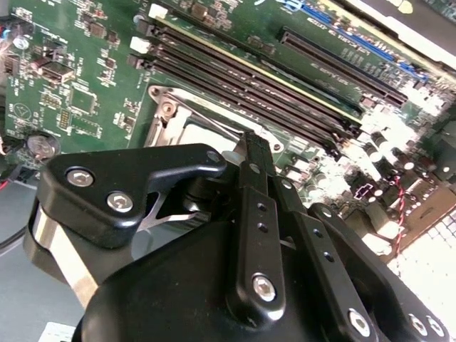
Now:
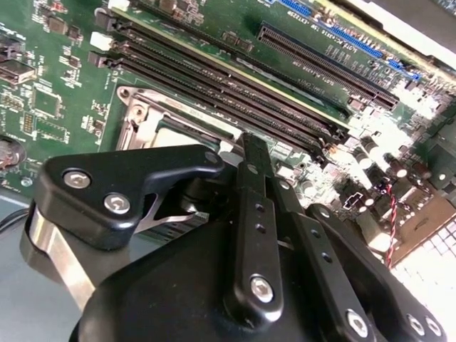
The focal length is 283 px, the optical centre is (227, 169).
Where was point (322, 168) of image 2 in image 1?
[336, 161]
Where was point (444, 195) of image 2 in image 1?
[448, 186]
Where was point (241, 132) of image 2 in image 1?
[261, 127]
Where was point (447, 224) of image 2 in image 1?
[450, 212]
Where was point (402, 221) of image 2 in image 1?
[408, 211]
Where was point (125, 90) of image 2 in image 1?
[156, 89]
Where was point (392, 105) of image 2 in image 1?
[401, 103]
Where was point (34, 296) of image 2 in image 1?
hidden
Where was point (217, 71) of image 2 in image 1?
[242, 72]
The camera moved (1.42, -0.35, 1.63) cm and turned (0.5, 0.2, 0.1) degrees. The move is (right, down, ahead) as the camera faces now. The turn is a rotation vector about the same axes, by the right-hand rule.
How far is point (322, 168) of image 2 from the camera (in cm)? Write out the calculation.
Same point in image 1: (336, 161)
Lens distortion: small
Corrected for the turn = (336, 161) rotated by (-0.5, -0.2, -0.1) degrees = (335, 163)
Parallax in x = 335 − 322 = 13 px
Pixels from centre = 335 − 227 = 108 px
Depth = (focal length × move right − pixels from centre × move ahead) / parallax = (283 × 1.42 − 108 × 1.63) / 13 = (401.86 − 176.04) / 13 = 225.82 / 13 = 17.4 cm
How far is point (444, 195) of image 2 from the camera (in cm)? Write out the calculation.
Same point in image 1: (448, 186)
Lens distortion: small
Corrected for the turn = (448, 186) rotated by (-0.5, -0.2, -0.1) degrees = (447, 188)
Parallax in y = 188 − 195 = -7 px, too small to triangulate
Depth ≈ 17.9 cm
